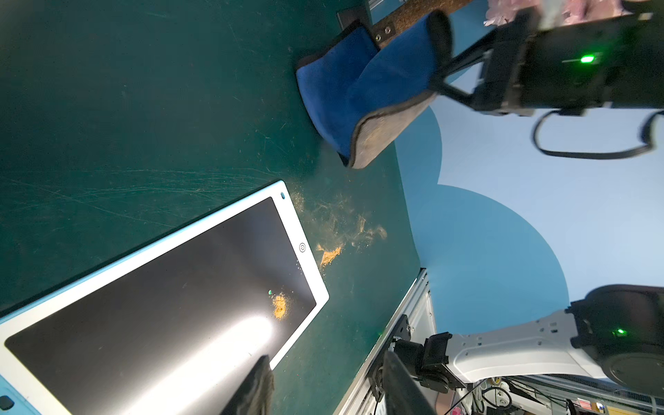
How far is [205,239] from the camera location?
0.23 meters

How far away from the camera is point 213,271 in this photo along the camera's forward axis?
0.782 ft

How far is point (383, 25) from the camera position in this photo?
0.46 m

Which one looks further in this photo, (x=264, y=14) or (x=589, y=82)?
(x=264, y=14)

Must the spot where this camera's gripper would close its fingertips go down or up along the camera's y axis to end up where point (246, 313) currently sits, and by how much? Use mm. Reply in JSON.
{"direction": "down", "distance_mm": 48}

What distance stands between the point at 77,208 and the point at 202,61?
0.563ft

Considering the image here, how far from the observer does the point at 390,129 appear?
0.31 meters

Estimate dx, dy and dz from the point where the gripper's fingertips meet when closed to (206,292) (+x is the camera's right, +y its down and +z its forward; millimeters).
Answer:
(-122, 17, 137)

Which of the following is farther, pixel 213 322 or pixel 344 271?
pixel 344 271

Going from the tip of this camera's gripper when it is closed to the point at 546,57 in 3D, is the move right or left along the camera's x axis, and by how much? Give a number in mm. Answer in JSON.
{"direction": "right", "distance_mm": 168}

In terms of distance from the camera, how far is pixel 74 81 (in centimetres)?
17.1

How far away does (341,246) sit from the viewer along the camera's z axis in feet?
1.32

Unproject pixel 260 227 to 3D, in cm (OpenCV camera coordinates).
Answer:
(-8.3, 0.8, 28.3)

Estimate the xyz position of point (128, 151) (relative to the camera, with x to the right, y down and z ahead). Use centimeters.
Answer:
(-16.6, -5.4, 19.3)

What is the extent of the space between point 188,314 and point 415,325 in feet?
1.88

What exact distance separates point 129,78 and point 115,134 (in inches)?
1.90

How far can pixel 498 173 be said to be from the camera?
0.55 meters

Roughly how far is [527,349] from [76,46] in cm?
57.5

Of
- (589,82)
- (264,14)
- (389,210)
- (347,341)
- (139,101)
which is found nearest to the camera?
(589,82)

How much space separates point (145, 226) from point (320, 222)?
22.1 centimetres

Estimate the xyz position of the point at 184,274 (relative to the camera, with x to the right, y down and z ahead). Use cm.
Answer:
(-13.5, 4.7, 21.8)

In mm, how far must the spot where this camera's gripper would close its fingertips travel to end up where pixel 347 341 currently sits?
342

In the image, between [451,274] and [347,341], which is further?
[451,274]

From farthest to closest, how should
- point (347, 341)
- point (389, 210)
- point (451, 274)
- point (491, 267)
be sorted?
1. point (451, 274)
2. point (491, 267)
3. point (389, 210)
4. point (347, 341)

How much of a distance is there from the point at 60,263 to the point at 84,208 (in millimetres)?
38

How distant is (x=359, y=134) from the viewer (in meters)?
0.30

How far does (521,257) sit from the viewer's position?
0.58 meters
